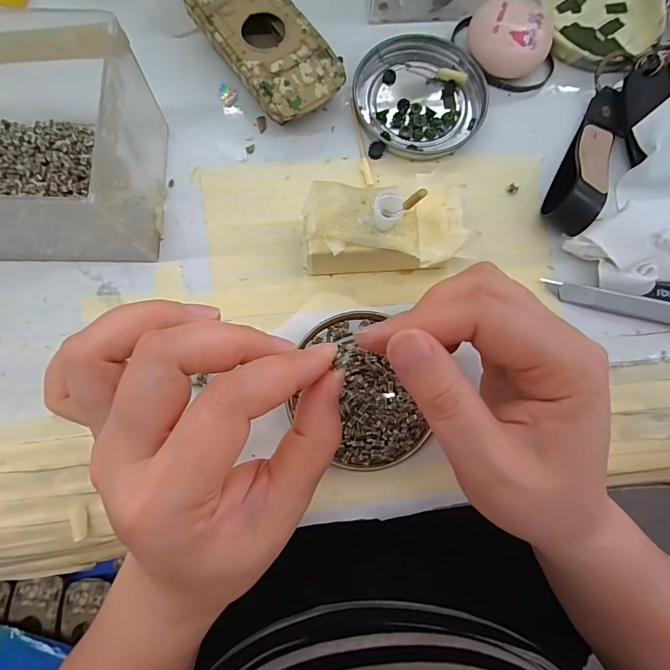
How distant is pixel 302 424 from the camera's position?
0.15 m

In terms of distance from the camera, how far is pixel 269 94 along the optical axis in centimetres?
22.7

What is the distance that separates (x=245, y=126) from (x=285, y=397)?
0.615ft

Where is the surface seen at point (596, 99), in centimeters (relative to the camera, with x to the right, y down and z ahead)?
(16.1, -14.6, 25.5)

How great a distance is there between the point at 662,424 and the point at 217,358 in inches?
9.15

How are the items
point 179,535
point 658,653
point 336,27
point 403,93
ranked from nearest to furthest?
1. point 179,535
2. point 658,653
3. point 336,27
4. point 403,93

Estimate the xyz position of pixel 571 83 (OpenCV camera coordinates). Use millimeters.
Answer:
(149, -158, 259)

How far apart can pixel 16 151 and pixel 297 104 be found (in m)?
0.16

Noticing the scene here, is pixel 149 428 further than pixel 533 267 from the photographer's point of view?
No

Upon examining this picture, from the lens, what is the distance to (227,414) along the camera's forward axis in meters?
0.12

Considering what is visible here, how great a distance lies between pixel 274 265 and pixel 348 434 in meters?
0.10

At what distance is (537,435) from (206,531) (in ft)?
0.38

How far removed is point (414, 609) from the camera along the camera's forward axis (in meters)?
0.28

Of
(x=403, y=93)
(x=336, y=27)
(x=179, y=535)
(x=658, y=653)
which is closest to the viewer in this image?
(x=179, y=535)

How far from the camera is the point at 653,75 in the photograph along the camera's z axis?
0.24m

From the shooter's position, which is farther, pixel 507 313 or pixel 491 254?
pixel 491 254

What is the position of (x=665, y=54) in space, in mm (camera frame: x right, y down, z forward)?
(193, -164, 241)

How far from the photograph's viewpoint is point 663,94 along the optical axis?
236 mm

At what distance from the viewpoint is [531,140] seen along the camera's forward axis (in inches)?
9.98

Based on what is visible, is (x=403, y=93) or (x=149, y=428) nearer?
(x=149, y=428)

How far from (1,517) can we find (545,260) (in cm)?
31.3

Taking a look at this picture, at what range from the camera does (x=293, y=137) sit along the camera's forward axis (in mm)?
248

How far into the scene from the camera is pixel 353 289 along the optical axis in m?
0.23
